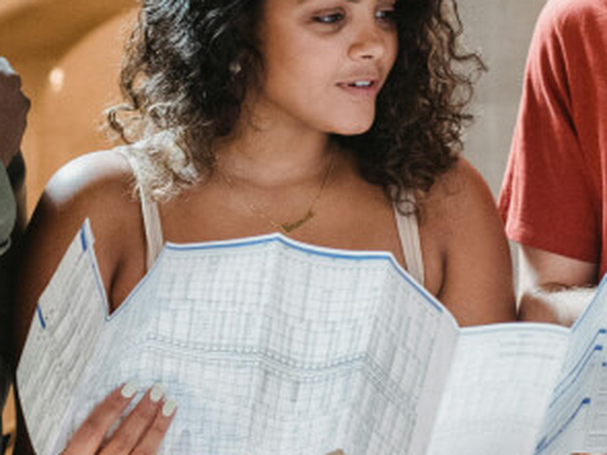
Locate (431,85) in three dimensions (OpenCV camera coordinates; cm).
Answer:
(16, -18, 212)

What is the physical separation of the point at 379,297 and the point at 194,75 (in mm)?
494

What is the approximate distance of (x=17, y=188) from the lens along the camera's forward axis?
1.90m

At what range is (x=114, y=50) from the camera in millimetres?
9046

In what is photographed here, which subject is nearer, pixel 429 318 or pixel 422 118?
pixel 429 318

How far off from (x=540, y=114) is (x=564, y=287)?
0.22m

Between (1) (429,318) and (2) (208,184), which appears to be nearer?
(1) (429,318)

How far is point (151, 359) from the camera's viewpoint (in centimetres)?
171

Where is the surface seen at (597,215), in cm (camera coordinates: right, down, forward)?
(37, -2, 210)

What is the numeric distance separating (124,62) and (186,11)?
0.53 ft

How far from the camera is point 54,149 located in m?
9.51

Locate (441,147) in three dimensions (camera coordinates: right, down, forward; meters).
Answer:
(0.17, -0.10, 2.09)

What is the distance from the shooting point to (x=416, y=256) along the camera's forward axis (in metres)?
2.01

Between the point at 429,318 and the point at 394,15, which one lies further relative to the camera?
the point at 394,15

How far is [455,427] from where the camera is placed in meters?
1.72

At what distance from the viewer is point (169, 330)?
5.58 ft

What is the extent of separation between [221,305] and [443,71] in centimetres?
59

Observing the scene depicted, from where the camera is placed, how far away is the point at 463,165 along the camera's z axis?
211 centimetres

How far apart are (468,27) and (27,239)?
334cm

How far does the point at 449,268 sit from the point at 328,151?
8.6 inches

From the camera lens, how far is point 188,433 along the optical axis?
1.74 m
